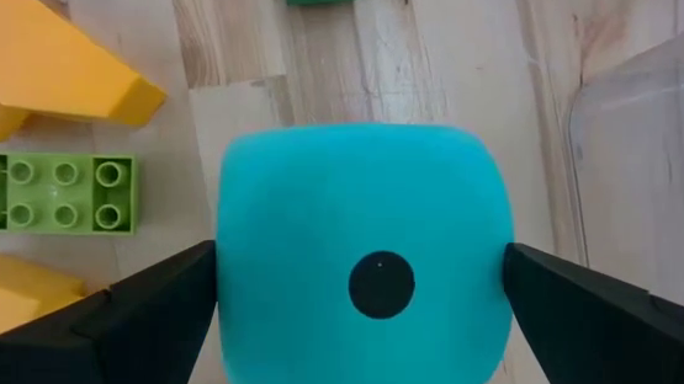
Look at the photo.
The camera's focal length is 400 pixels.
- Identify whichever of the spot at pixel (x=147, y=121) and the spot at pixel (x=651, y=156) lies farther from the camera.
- The spot at pixel (x=651, y=156).
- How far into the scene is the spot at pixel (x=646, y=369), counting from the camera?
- 6.7 centimetres.
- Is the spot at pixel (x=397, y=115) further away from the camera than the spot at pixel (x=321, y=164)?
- Yep.
